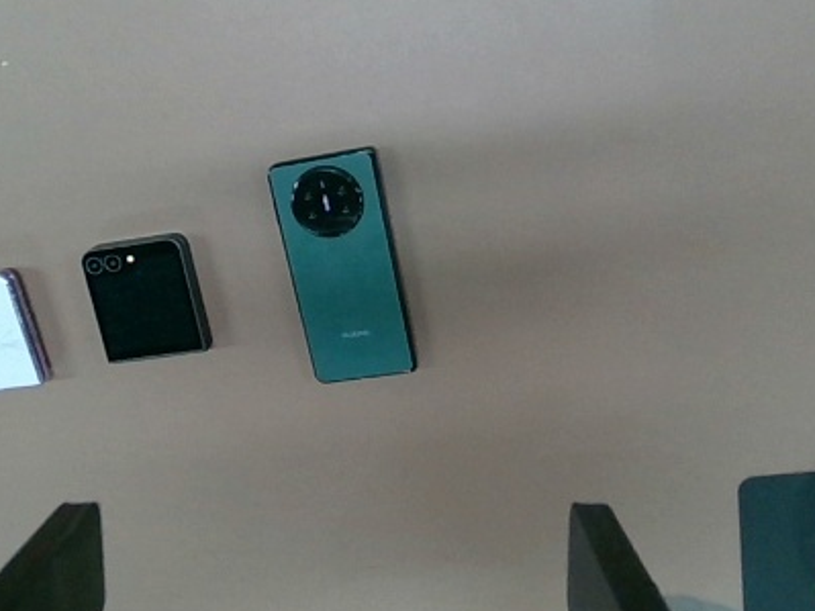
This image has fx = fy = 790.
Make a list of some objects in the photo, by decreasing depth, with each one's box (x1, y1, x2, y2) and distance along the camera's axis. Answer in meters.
- black folded flip phone: [82, 233, 212, 362], 0.537 m
- green smartphone: [268, 147, 417, 382], 0.510 m

